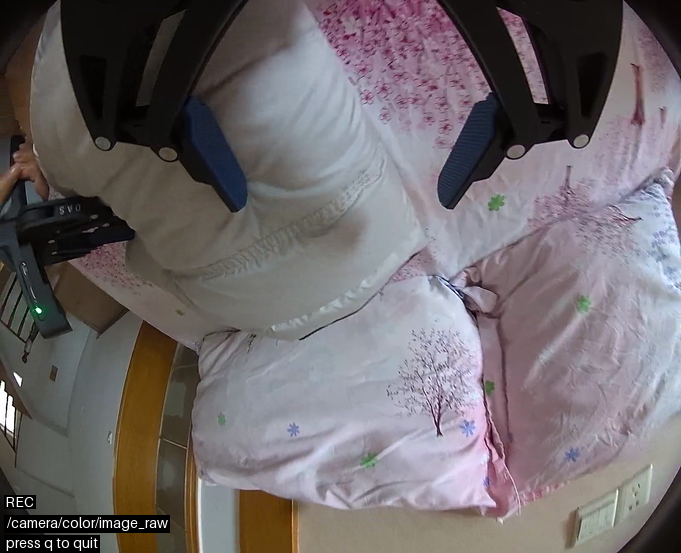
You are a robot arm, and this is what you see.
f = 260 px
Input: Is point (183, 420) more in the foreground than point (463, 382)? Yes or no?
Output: No.
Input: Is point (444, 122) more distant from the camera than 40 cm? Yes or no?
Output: No.
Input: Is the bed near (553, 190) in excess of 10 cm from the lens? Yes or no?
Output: Yes.
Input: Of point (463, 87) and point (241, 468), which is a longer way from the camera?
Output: Point (241, 468).
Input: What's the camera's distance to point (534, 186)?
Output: 22.8 cm.
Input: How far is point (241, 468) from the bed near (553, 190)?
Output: 56.1 cm.
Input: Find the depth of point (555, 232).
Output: 25.2 cm.
